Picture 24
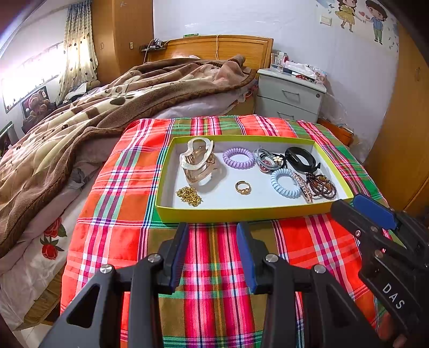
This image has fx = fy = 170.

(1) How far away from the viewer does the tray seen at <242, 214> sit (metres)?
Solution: Roughly 0.181 m
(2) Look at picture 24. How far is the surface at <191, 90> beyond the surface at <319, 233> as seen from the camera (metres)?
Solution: Roughly 0.399 m
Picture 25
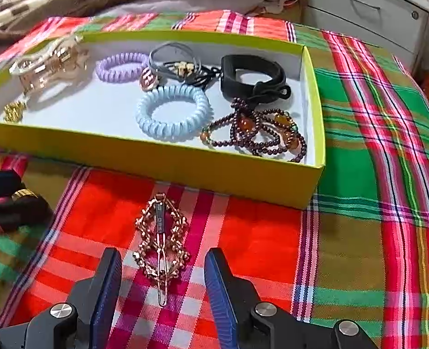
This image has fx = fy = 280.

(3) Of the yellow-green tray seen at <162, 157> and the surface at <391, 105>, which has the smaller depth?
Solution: The yellow-green tray seen at <162, 157>
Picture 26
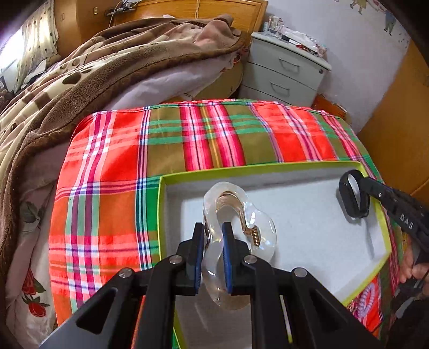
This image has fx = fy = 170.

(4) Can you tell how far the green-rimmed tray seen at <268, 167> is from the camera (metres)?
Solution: Roughly 0.147 m
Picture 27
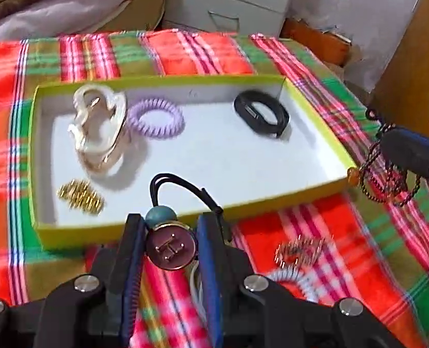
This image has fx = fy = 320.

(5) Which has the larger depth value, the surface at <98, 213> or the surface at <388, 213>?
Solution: The surface at <388, 213>
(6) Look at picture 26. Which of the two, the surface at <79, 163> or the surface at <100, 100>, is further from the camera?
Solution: The surface at <100, 100>
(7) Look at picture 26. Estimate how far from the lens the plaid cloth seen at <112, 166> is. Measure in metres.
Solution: Roughly 0.155 m
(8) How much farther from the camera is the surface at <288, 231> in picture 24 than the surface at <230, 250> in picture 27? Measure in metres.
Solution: 0.085 m
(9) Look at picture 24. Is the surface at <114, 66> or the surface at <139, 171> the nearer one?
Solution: The surface at <139, 171>
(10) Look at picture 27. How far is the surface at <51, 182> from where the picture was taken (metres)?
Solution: Roughly 0.224 m
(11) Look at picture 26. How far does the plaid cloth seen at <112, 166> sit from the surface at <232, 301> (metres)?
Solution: Roughly 0.167 m
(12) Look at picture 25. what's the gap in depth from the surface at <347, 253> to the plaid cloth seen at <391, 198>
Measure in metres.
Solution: Roughly 0.023 m
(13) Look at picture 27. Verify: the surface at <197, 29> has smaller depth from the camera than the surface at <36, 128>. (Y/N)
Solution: N
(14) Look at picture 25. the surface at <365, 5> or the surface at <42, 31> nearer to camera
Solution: The surface at <42, 31>
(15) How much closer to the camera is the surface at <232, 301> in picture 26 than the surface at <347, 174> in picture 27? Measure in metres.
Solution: 0.204 m
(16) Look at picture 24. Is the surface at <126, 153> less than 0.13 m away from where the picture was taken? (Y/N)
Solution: N
